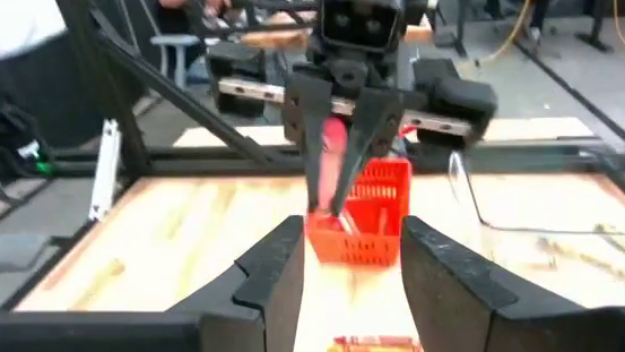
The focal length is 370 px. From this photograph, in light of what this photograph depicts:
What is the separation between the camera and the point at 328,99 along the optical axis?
0.720 feet

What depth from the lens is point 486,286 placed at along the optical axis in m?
0.066

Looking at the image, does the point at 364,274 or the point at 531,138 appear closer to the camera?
the point at 364,274

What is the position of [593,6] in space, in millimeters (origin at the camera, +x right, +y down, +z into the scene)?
(3019, -1818, 3793)

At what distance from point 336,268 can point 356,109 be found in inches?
9.52

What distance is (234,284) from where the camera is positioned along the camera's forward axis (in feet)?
0.218

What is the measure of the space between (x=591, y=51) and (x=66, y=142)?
463.5 cm

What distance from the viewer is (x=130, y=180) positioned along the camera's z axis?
62.0 centimetres

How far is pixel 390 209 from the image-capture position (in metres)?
0.487

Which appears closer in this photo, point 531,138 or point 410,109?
point 410,109

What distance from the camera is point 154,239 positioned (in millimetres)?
491

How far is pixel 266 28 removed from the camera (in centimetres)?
164.8

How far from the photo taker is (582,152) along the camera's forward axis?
1.708 feet

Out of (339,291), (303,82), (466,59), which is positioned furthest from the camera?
(466,59)

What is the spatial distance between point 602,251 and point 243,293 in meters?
0.463

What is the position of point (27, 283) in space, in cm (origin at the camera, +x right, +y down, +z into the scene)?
(-33.4, 12.6, 44.0)

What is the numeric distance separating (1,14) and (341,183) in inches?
101.83

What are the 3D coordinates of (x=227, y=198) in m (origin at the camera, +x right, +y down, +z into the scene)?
(-0.126, 0.034, 0.557)

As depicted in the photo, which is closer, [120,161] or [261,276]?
[261,276]

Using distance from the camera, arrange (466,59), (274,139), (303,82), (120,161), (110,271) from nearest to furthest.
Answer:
(303,82) < (110,271) < (120,161) < (274,139) < (466,59)

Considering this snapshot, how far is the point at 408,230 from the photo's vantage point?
0.096 m

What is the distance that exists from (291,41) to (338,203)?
1541 millimetres

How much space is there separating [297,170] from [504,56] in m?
3.889
